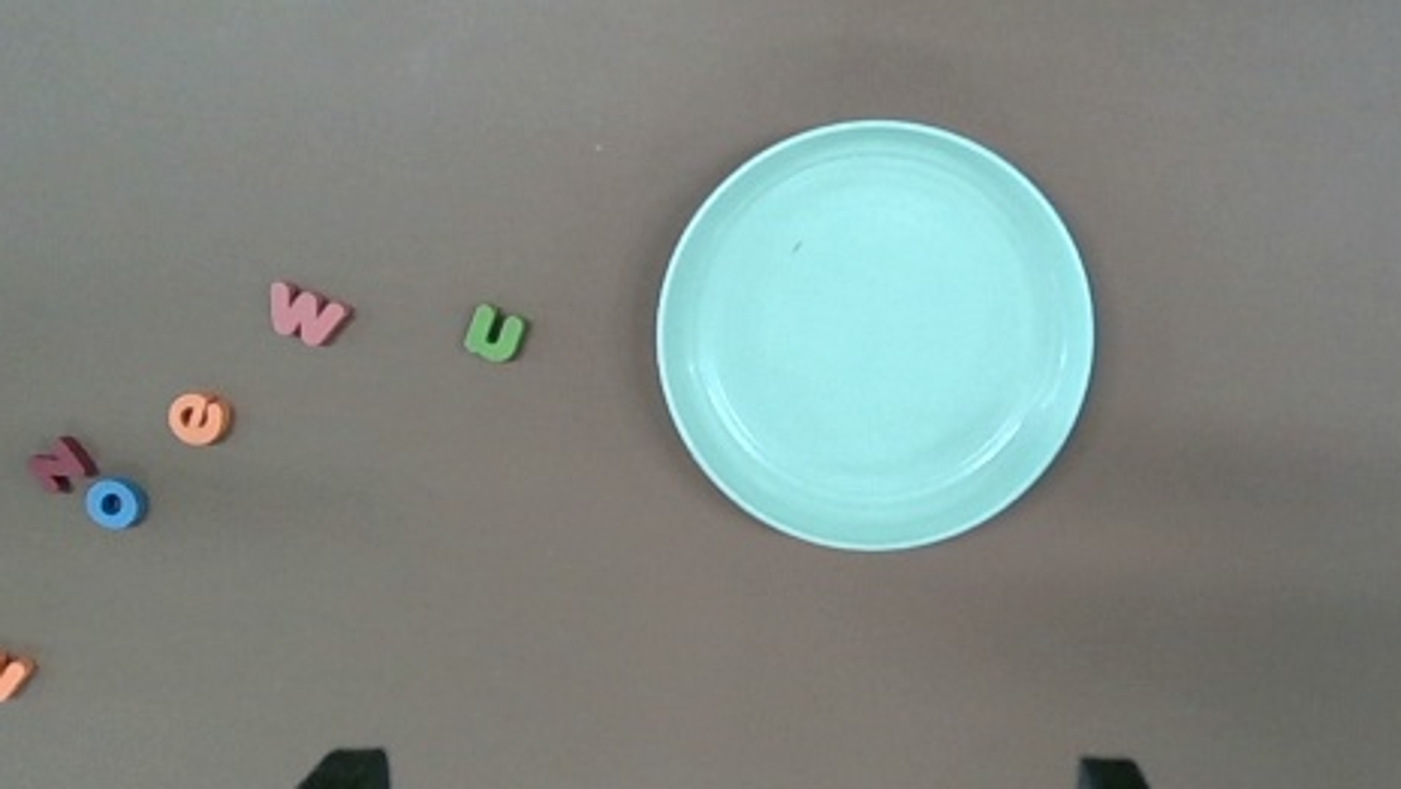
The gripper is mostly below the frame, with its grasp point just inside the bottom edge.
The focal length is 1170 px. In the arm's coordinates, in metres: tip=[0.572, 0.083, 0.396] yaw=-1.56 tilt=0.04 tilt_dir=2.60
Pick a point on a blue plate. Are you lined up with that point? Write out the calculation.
Blue plate: at (878, 317)
Going straight down, the gripper lands at: (808, 359)
Offset right in the picture ~ 0.033 m
Offset up in the picture ~ 0.020 m
Picture right, in the arm's axes = (cos(yaw), sin(yaw)) = (cos(-1.56), sin(-1.56)) = (0.011, -1.000)
Picture up, in the arm's axes = (-sin(yaw), cos(yaw)) = (1.000, 0.011)
Move = offset right * picture right + offset up * picture up = 0.033 * (0.011, -1.000) + 0.020 * (1.000, 0.011) = (0.020, -0.033) m
Goal = tip + move = (0.572, 0.083) + (0.020, -0.033) = (0.592, 0.050) m
Length of the move = sqrt(0.020**2 + (-0.033)**2) = 0.039 m
Lined up (within 0.02 m)? 0.039 >= 0.02, so no
